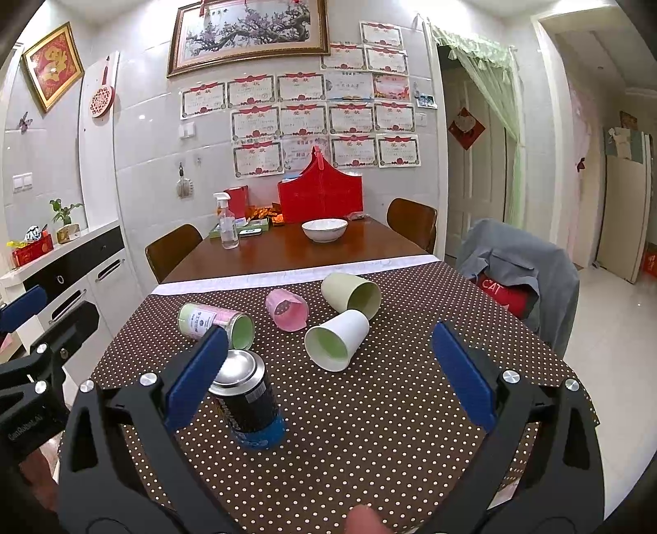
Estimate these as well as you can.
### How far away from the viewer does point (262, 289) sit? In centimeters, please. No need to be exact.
about 59 cm

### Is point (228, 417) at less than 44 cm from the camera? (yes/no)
yes

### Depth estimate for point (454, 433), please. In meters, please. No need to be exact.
about 0.21 m

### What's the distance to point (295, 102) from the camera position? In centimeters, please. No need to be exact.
about 121 cm

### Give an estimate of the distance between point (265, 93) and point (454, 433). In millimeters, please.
about 1537 mm

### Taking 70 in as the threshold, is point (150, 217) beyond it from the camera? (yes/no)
no

